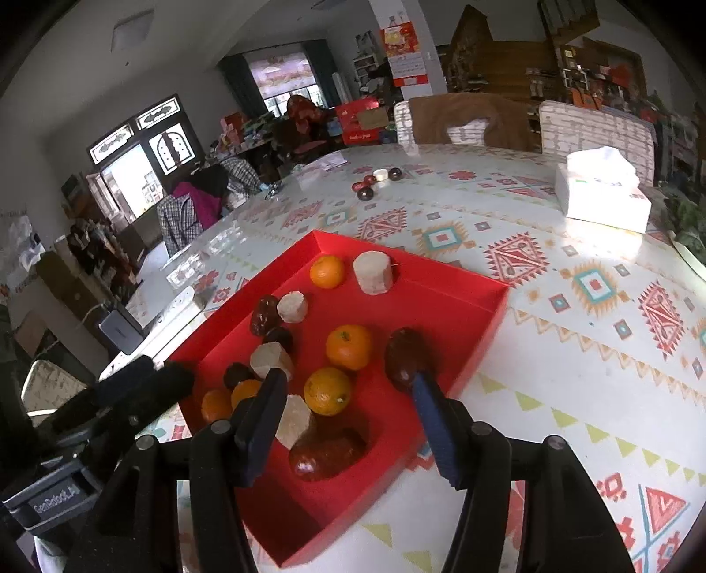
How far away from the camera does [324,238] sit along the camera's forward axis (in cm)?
30.7

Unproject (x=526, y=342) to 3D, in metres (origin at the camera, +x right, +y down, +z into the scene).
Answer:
(0.135, 0.029, 0.172)

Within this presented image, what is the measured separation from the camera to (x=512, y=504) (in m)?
0.10

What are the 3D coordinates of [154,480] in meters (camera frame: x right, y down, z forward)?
(-0.053, 0.048, 0.047)

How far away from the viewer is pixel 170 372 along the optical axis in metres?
0.10

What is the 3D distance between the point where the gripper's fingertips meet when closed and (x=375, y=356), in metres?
0.08

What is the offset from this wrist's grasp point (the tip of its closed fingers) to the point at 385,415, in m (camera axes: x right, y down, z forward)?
(0.023, 0.038, 0.040)

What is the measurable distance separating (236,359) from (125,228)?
4.72 metres

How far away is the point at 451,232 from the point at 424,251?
0.154ft

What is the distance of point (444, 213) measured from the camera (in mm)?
330

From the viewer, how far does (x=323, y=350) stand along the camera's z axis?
224 mm

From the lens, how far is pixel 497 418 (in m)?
0.14

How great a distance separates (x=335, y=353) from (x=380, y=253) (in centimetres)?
10.6

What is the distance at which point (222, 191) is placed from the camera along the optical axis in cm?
92.9

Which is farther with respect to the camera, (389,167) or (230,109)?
(230,109)

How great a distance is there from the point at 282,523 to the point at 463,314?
20.6 centimetres

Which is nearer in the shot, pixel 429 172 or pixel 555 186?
pixel 555 186

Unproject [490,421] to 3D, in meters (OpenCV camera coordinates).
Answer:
(0.091, 0.074, 0.144)

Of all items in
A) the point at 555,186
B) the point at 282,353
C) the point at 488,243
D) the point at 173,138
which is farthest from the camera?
the point at 173,138

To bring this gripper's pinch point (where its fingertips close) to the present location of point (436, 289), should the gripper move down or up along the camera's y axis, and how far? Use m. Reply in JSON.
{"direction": "up", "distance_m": 0.050}

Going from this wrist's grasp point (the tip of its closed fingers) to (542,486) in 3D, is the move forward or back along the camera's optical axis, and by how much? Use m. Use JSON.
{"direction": "back", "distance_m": 0.080}

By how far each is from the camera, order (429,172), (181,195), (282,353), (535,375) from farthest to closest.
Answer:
(181,195)
(429,172)
(282,353)
(535,375)

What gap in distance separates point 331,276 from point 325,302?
0.03 m

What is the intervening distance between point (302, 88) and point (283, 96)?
52.3cm

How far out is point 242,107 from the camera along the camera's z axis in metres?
3.89

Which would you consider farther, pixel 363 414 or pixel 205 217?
pixel 205 217

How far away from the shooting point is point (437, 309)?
0.717 feet
